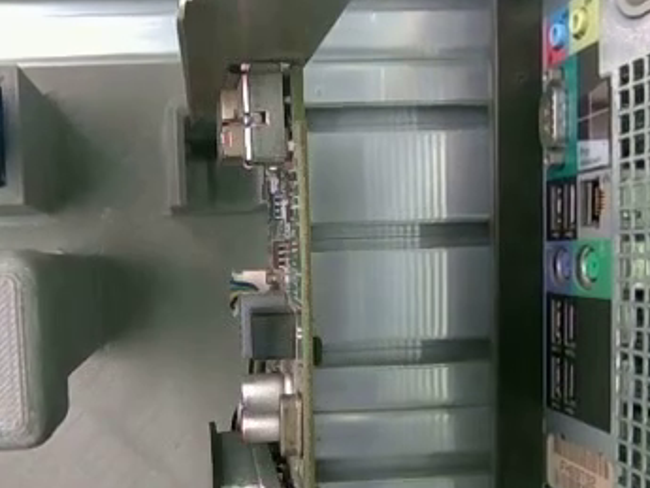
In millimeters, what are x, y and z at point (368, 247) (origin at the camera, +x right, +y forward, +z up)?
(14, 255, -2)

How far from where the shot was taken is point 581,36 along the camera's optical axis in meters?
0.226

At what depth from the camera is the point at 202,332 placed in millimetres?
241

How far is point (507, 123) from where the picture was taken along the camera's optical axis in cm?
24.6

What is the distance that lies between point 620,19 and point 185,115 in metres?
0.116

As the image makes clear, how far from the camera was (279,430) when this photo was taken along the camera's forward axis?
5.05 inches

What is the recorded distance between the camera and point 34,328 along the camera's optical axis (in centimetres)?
10.0

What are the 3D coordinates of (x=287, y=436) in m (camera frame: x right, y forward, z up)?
(-0.006, 0.126, -0.033)

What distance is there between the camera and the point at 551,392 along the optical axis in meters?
0.242

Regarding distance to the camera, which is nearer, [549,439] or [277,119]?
[277,119]

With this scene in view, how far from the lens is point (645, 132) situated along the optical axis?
0.645 feet

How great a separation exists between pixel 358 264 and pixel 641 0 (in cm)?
10.9

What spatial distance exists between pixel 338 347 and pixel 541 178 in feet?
0.276

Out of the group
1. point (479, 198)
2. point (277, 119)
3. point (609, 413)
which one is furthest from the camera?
point (479, 198)

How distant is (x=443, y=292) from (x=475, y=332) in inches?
0.69

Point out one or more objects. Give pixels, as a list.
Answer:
- gpu (296, 319)

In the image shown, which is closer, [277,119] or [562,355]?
[277,119]

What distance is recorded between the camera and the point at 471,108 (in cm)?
26.2
